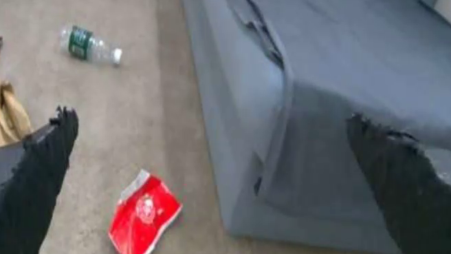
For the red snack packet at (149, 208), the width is 9.4cm.
